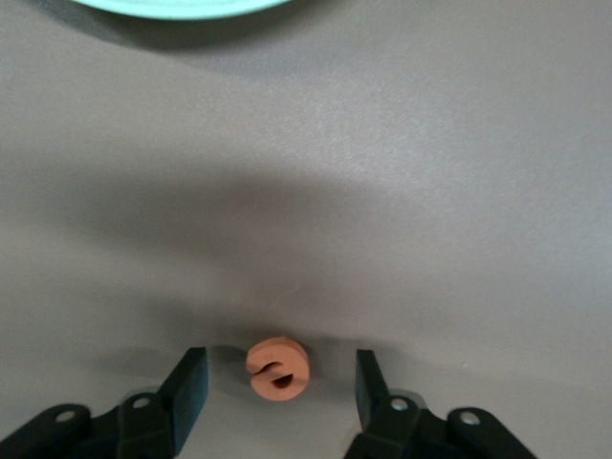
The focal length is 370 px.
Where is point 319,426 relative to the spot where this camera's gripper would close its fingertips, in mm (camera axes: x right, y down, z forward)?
(16, 29, 4)

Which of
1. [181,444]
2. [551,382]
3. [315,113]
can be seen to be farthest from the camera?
[551,382]

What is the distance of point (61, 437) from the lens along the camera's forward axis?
97 mm

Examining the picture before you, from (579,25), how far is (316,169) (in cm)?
11.8

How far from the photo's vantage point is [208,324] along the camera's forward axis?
0.519ft

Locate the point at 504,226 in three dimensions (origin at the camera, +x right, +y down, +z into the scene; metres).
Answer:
(0.083, -0.002, 0.156)

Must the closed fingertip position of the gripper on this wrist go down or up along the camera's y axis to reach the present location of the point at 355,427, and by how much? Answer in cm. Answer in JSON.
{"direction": "down", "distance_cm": 3.1}

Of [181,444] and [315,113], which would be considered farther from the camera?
[315,113]

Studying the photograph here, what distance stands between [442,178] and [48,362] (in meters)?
0.185

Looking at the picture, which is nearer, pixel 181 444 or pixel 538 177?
pixel 181 444

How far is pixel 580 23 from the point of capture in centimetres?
14.5

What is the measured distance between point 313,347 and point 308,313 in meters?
0.016

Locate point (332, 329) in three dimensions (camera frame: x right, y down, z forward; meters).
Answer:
(0.010, 0.043, 0.161)

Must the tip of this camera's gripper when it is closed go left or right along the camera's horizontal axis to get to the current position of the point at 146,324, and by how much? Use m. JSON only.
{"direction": "left", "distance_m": 0.058}

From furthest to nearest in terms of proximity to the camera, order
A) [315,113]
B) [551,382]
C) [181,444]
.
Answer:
[551,382] > [315,113] > [181,444]

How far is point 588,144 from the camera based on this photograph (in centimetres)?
15.2

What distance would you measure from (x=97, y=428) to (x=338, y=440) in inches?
4.14

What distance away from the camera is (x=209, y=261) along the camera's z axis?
0.505 ft

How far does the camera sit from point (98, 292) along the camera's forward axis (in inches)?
6.08

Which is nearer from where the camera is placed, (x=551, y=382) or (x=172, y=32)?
(x=172, y=32)

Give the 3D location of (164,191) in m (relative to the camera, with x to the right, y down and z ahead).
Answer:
(-0.058, -0.016, 0.149)

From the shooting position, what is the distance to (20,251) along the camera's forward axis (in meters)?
0.151

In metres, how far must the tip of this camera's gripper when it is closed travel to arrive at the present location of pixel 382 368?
0.044

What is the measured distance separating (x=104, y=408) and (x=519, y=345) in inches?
7.39

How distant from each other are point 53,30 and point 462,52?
157 millimetres

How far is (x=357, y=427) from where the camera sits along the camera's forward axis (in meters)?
0.169

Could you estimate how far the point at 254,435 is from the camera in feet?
0.549
